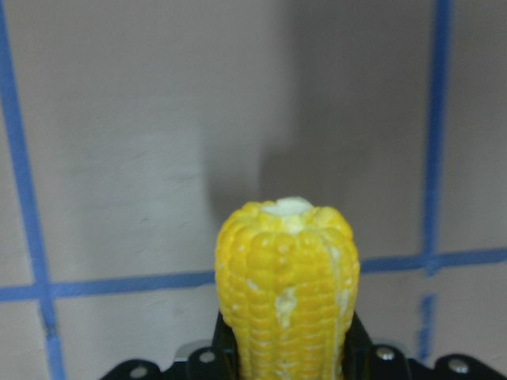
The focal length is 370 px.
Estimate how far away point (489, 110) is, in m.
0.200
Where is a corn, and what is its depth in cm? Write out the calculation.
Location: (287, 265)
Endpoints: (217, 288), (356, 288)
Size in pixels = 356 - 217 = 139 px
Real size ≈ 4.8 cm
Depth = focal length · real size / size in pixels = 370 · 4.8 / 139 = 12.8 cm
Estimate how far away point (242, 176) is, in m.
0.198
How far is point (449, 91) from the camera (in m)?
0.196
